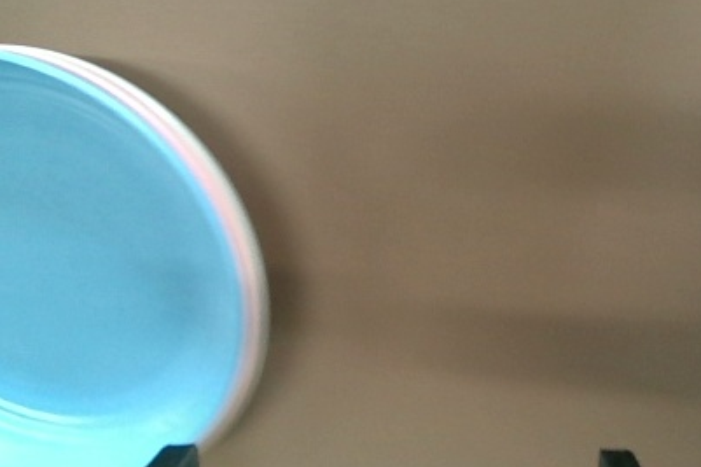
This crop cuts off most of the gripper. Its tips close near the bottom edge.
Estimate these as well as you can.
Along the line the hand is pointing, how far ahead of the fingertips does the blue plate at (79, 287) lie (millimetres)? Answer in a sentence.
I'd say 145 mm.
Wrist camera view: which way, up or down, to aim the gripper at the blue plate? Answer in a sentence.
The answer is up.
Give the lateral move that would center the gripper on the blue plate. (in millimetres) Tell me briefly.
Should be 156 mm left.
